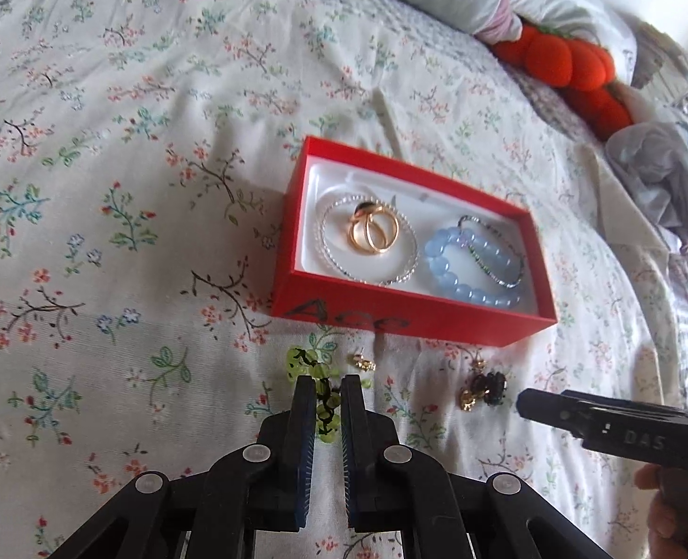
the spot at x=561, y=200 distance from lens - 46 cm
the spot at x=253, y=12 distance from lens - 30 cm
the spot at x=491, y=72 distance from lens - 47 cm
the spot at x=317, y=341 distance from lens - 20 cm
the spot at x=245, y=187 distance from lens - 22 cm
